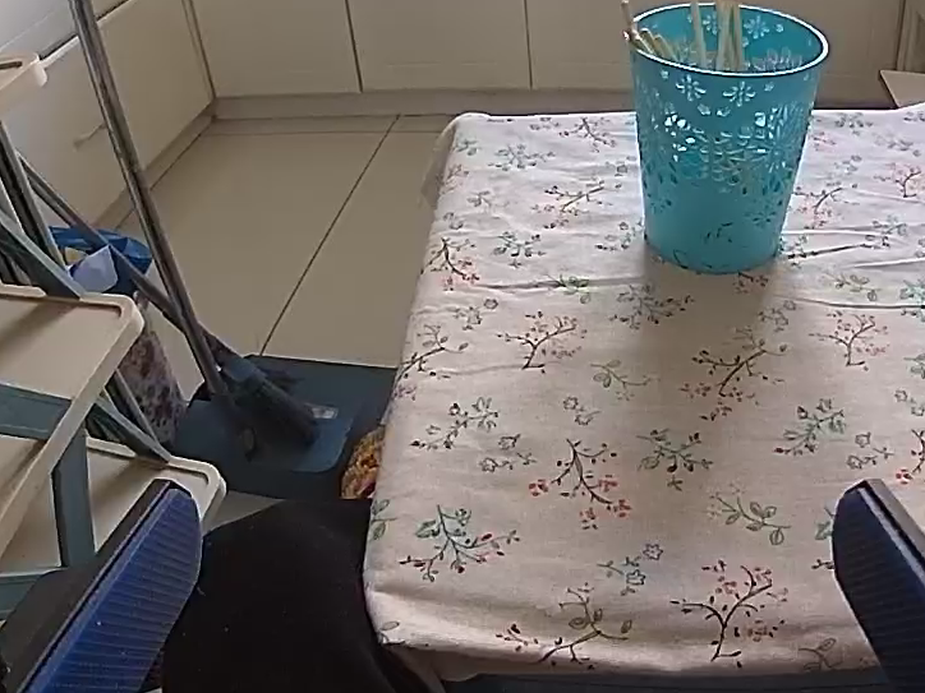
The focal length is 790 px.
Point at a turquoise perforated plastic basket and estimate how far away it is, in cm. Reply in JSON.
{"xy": [719, 137], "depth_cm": 47.4}
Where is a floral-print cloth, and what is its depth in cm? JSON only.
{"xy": [620, 448], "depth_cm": 42.8}
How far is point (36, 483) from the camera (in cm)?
34.1
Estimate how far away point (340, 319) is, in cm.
121.3
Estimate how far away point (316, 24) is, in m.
1.59
